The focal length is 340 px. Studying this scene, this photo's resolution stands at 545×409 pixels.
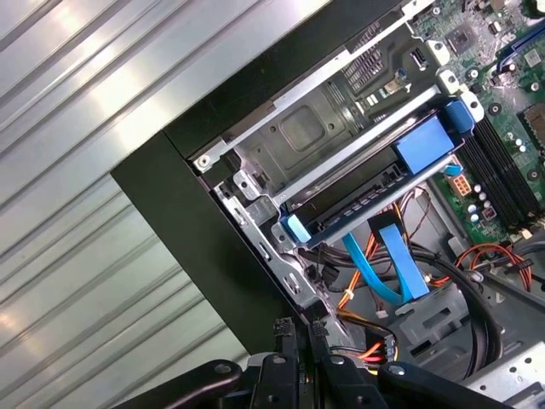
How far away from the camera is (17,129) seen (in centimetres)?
34.5

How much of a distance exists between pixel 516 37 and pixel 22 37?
1.565 feet

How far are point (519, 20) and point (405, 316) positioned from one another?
29.5cm

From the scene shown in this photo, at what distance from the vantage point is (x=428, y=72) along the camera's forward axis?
0.19m

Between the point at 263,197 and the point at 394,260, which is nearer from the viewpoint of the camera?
the point at 394,260

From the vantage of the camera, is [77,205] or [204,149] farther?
[77,205]

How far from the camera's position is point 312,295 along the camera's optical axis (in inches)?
7.39

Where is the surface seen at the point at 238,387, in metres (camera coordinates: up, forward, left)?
(-0.054, 0.101, 0.010)

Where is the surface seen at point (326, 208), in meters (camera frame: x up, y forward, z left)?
(0.000, 0.195, -0.031)

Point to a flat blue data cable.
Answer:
(400, 273)

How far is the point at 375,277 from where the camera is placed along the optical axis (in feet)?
0.76

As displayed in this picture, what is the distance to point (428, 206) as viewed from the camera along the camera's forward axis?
0.35 metres

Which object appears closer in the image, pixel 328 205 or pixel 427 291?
pixel 427 291

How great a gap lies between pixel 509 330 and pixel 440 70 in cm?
20.9

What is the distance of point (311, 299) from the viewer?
189mm

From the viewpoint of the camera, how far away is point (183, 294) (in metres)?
0.37

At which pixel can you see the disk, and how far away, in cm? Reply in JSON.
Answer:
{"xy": [357, 205], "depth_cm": 19.6}

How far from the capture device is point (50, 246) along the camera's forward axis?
36.4 cm

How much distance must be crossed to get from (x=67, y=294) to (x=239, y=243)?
296mm
